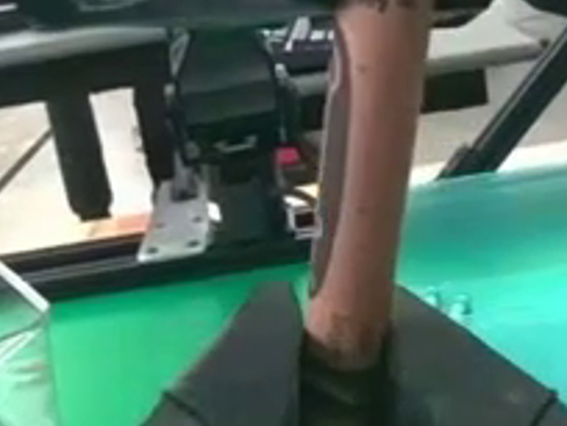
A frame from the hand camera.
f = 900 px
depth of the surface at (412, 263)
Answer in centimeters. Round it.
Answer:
Its depth is about 57 centimeters.
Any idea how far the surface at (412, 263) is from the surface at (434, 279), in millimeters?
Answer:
About 17 millimeters apart.
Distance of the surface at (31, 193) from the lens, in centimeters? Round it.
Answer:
The surface at (31, 193) sits about 372 centimeters away.
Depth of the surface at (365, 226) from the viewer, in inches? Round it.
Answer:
Somewhere near 3 inches.
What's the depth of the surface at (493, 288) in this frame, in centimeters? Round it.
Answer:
55 centimeters.
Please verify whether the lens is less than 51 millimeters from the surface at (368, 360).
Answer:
no
